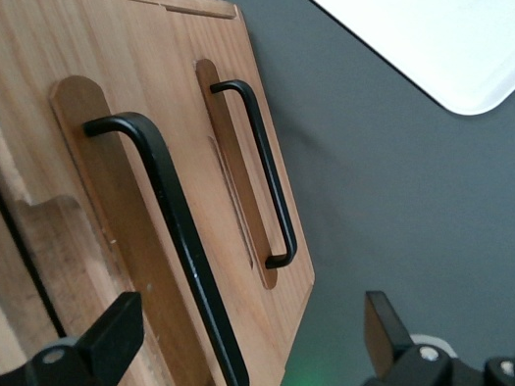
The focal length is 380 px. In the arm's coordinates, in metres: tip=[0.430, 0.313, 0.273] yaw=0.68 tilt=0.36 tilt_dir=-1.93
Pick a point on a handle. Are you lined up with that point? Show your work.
Handle: at (134, 124)
Spot straight below the gripper: (346, 139)
Offset right in the picture ~ -0.055 m
Offset up in the picture ~ 0.067 m
Picture right, in the arm's axes = (cos(yaw), sin(yaw)) = (cos(0.68), sin(0.68)) = (0.778, 0.629)
Picture up, in the arm's axes = (-sin(yaw), cos(yaw)) = (-0.629, 0.778)
Move = offset right * picture right + offset up * picture up = -0.055 * (0.778, 0.629) + 0.067 * (-0.629, 0.778) = (-0.085, 0.018) m
Goal = tip + move = (0.430, 0.313) + (-0.085, 0.018) = (0.345, 0.331) m
Distance to move = sqrt((-0.085)**2 + 0.018**2) = 0.087 m
Lined up (within 0.02 m)? 0.087 >= 0.02, so no
